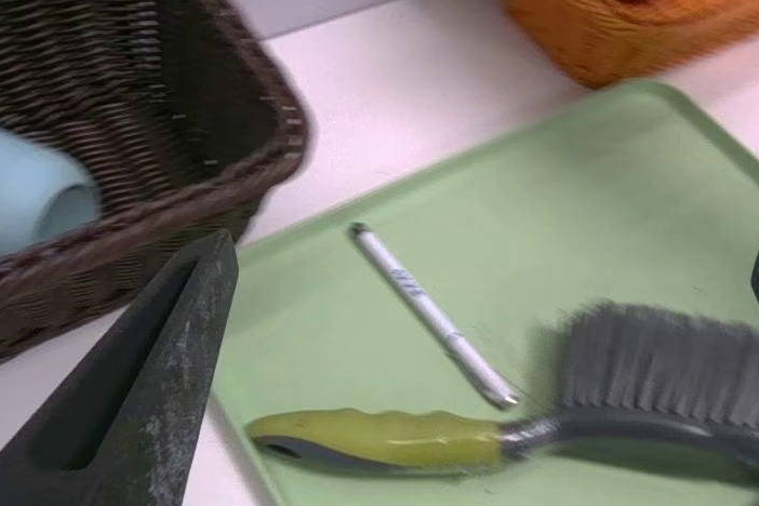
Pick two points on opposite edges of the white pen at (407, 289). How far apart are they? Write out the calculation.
Real size ≈ 13.8 cm
Opposite edges: (351, 227), (510, 405)
Apparent size = √((510 - 351)² + (405 - 227)²) = 239 px
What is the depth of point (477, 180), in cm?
44.8
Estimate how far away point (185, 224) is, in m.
0.296
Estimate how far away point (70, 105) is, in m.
0.417
